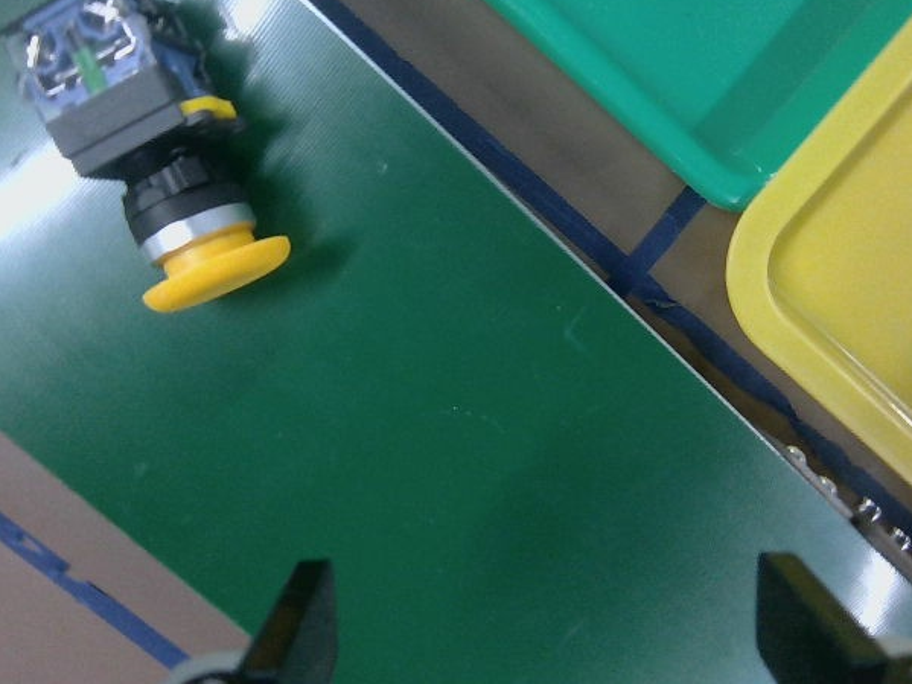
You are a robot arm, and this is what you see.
Q: Which side of the gripper jaws is the yellow tray seen at column 848, row 271 on in the image, right or left?
A: Right.
Q: In the wrist camera's frame, what's the left/right, up/down and forward/back translation from the yellow tray seen at column 848, row 271 to the green tray seen at column 720, row 55?
A: Left by 5.4 centimetres / up by 7.9 centimetres / back by 1.3 centimetres.
